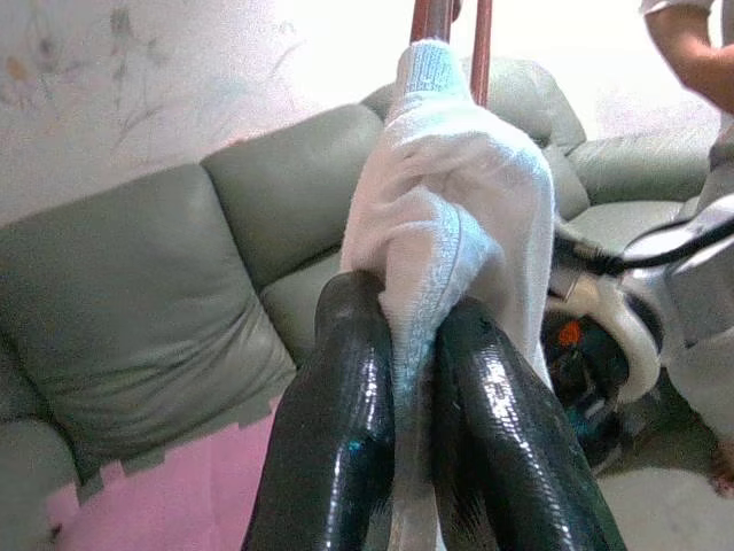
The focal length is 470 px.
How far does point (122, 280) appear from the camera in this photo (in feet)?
3.086

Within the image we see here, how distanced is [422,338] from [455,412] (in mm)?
13

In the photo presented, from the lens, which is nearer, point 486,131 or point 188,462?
point 486,131

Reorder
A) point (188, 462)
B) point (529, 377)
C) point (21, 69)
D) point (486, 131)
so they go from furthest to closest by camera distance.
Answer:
point (21, 69), point (188, 462), point (486, 131), point (529, 377)

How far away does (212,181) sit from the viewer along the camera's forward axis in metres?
1.065

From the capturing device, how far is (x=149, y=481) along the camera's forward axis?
840 millimetres

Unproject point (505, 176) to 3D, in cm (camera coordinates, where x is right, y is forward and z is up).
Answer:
(2.5, 8.6, 1.8)

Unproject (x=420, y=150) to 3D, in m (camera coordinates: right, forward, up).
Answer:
(0.010, 0.088, 0.023)

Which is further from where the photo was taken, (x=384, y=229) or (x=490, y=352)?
(x=384, y=229)

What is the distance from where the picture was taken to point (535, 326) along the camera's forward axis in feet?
0.302

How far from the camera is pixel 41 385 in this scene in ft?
3.028

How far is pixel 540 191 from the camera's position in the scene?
87 millimetres

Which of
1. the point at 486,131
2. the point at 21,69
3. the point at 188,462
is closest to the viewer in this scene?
the point at 486,131

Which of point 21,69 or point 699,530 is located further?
point 21,69

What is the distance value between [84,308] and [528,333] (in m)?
1.021

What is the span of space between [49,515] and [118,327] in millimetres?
343

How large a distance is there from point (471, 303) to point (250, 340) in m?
1.030

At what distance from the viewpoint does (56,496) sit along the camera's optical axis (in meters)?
0.833

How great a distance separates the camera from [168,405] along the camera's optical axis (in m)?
0.950

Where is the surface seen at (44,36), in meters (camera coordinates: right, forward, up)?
(-0.780, 1.120, 0.570)

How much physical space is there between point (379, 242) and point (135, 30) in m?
1.395

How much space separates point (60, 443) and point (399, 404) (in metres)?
1.093

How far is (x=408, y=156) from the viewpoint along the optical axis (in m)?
0.089
